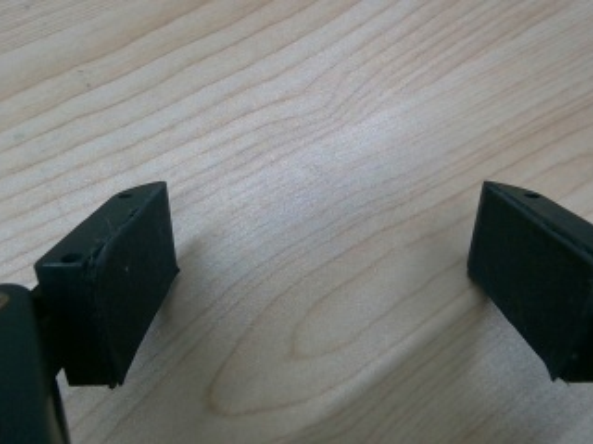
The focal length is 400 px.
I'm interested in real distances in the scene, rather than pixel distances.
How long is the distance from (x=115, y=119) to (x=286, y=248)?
0.216 feet

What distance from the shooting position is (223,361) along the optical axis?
93 millimetres

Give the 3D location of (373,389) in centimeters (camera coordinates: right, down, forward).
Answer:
(1.7, 3.8, 9.0)

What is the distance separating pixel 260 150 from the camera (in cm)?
11.6

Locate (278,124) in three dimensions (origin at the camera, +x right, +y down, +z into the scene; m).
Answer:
(-0.005, -0.029, 0.120)

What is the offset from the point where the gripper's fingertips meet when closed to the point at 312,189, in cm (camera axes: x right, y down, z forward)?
(-0.1, -0.4, 0.4)

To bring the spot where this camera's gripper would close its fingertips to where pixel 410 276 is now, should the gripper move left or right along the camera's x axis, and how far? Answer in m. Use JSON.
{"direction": "right", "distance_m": 0.023}

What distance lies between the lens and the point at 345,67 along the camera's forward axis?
0.130 m

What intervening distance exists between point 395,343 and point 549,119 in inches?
3.37

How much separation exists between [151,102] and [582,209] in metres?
0.128

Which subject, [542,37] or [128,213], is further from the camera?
[542,37]

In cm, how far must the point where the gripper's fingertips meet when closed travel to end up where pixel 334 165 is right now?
1.5

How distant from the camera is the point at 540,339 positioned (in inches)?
2.82

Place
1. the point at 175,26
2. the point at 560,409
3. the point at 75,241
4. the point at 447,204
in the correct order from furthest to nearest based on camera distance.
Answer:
the point at 175,26
the point at 447,204
the point at 560,409
the point at 75,241

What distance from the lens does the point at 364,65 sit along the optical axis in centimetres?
13.0

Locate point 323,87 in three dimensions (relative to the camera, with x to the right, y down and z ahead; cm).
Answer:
(0.8, -4.2, 12.6)

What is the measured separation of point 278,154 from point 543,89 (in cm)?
8.8

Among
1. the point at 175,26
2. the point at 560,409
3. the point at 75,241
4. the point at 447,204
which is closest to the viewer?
the point at 75,241

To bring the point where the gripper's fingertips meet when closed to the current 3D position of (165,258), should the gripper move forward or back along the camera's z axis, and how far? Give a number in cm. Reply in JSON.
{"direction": "back", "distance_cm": 2.1}

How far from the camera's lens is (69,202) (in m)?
0.109

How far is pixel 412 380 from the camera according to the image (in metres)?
0.091

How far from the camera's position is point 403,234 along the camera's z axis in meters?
0.106

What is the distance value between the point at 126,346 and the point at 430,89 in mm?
111

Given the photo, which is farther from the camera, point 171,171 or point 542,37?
point 542,37

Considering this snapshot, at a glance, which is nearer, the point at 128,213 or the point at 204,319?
the point at 128,213

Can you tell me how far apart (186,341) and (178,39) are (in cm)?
9.9

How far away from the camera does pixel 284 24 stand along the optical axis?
0.138 metres
